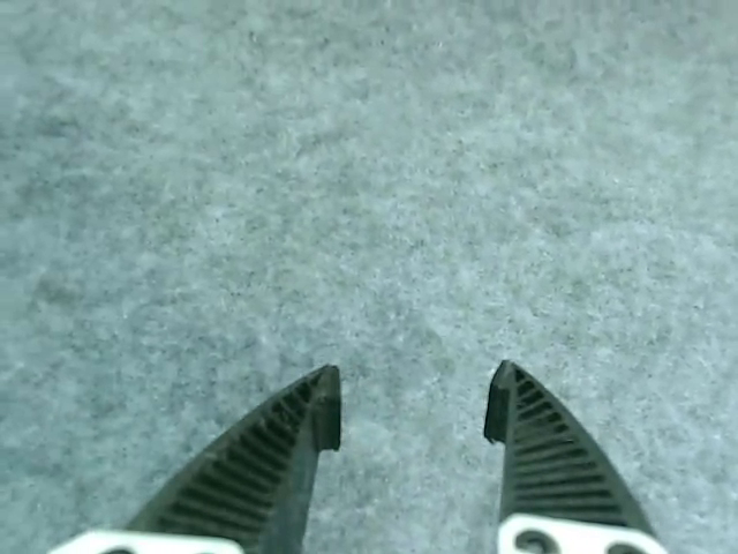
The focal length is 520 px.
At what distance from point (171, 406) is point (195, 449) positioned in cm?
1.3

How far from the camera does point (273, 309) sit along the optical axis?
15.4cm

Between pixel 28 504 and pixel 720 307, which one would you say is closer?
pixel 28 504

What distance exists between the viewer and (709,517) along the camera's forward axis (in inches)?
6.01

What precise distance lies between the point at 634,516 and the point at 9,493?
14.6 centimetres

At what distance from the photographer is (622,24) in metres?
0.200

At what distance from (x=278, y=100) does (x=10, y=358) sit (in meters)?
0.109

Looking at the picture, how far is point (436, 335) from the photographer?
15.8cm

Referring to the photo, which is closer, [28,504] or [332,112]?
[28,504]

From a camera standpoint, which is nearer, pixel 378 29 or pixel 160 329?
pixel 160 329

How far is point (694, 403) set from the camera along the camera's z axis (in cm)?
16.1

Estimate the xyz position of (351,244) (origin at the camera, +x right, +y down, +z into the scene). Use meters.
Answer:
(-0.010, -0.011, 0.162)

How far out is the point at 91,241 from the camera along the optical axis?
0.504 ft

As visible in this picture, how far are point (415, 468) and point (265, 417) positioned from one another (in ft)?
0.199

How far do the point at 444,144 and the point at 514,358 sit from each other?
0.074 m

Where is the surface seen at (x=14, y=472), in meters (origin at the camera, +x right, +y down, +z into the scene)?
(-0.096, 0.051, 0.135)

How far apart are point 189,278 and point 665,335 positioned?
0.489ft

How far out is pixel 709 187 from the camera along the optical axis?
0.185 metres

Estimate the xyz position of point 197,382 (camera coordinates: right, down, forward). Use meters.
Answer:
(-0.052, 0.029, 0.146)

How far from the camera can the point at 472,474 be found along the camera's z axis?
0.486 ft

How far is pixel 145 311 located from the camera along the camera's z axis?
0.150m
